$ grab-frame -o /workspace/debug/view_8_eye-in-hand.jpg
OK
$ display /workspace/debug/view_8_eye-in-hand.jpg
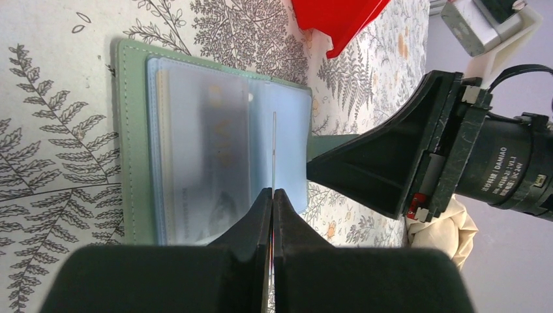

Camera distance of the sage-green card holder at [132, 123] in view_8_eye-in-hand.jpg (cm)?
12.5 cm
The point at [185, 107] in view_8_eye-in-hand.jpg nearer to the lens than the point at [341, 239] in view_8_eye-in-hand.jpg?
yes
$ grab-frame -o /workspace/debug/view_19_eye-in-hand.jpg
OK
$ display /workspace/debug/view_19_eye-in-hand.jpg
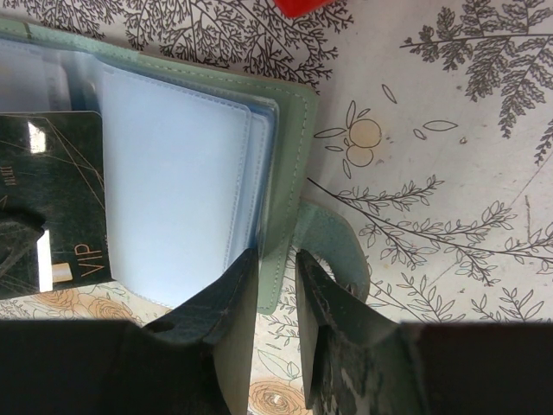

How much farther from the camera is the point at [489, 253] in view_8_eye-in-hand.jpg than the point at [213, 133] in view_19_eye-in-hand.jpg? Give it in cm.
50.6 cm
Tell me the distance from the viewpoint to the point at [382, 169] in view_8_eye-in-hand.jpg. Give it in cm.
20.1 cm
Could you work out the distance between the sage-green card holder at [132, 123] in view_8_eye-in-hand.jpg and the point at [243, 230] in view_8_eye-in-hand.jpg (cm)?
7.5 cm
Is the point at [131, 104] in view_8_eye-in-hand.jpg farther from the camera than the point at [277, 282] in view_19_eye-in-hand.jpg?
no
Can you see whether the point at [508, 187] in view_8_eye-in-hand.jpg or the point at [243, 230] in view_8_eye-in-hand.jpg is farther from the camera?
the point at [508, 187] in view_8_eye-in-hand.jpg
